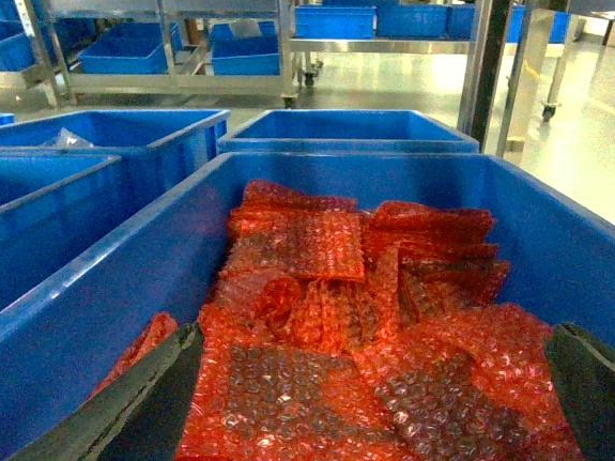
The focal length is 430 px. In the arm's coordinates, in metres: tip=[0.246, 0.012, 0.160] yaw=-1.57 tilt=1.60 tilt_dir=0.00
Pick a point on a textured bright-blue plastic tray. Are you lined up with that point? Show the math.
Textured bright-blue plastic tray: at (160, 240)
Going straight down, the gripper lands: below the image
Offset right in the image ≈ -0.147 m
Offset up in the image ≈ 0.208 m
Image right, in the arm's axes = (cos(yaw), sin(yaw)) = (cos(-1.57), sin(-1.57)) = (0.001, -1.000)
Image up, in the arm's axes = (-sin(yaw), cos(yaw)) = (1.000, 0.001)
Move = offset right × image right + offset up × image up = -0.147 × (0.001, -1.000) + 0.208 × (1.000, 0.001) = (0.208, 0.147) m
New position = tip + move = (0.246, 0.012) + (0.208, 0.147) = (0.454, 0.159) m
Distance to move = √(0.208² + 0.147²) = 0.255 m
Lined up (within 0.02 m)? 0.255 ≥ 0.02, so no
